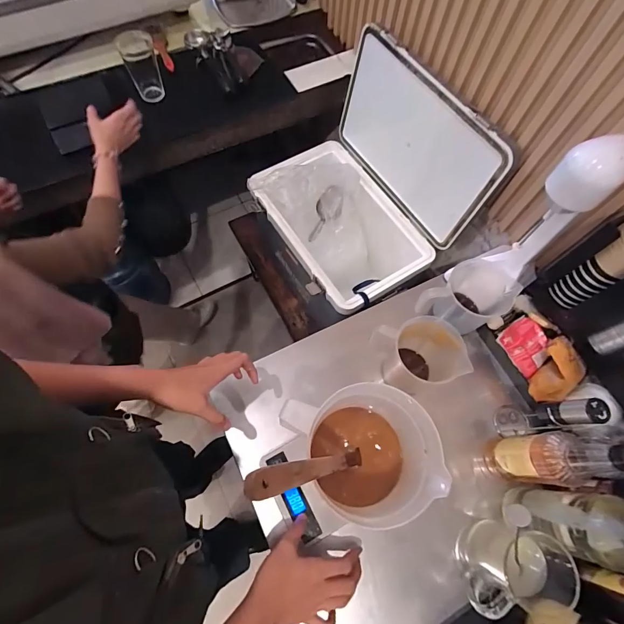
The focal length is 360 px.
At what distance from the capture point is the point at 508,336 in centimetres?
66.3

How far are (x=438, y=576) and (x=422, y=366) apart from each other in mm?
353

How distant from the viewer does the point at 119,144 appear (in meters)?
0.717

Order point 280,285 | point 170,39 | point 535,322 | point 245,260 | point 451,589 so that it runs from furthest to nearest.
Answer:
point 245,260 > point 280,285 > point 170,39 > point 535,322 > point 451,589

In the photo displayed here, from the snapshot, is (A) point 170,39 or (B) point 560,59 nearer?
(B) point 560,59

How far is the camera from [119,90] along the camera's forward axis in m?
0.894

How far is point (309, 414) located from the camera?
43.1 cm

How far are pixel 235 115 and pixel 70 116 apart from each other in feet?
1.225

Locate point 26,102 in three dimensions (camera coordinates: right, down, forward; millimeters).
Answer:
(-661, -484, 826)

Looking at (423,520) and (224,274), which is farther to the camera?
(224,274)

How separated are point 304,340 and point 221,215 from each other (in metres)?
1.157

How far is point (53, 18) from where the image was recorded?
819mm

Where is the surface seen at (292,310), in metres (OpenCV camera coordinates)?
(-0.067, -0.006, 1.221)

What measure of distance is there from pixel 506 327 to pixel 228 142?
32.12 inches

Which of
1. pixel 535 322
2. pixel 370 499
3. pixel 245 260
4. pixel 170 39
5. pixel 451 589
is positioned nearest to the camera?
pixel 370 499

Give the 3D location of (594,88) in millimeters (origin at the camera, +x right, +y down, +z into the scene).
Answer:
(428, -340, 542)

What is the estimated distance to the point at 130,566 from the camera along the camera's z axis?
0.301 metres

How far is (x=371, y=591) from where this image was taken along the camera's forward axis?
583 mm

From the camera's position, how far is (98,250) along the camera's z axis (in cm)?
64.5

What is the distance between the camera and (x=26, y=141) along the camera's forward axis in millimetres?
824

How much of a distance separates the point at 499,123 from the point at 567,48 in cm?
14.9

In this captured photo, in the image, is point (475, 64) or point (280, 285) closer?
point (475, 64)

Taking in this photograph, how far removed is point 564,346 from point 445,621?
19.31 inches
